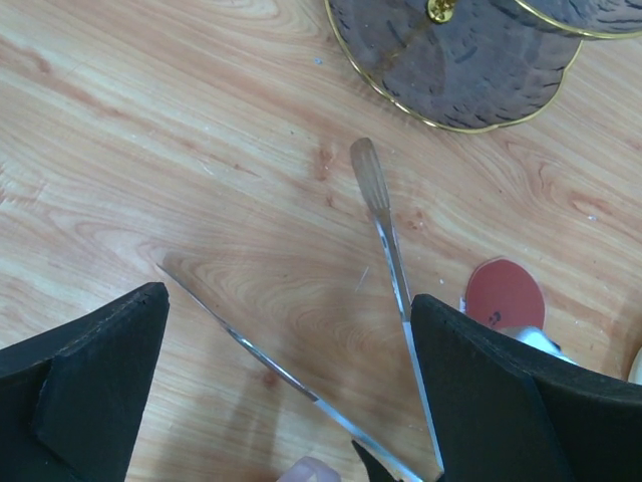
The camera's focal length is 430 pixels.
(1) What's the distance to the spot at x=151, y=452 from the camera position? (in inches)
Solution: 11.5
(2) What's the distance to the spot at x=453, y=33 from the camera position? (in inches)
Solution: 15.0
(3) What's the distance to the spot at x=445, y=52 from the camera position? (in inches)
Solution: 14.8
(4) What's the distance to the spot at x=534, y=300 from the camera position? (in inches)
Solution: 15.5
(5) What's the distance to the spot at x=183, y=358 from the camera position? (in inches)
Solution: 11.9
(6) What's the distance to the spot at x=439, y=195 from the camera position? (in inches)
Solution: 14.7
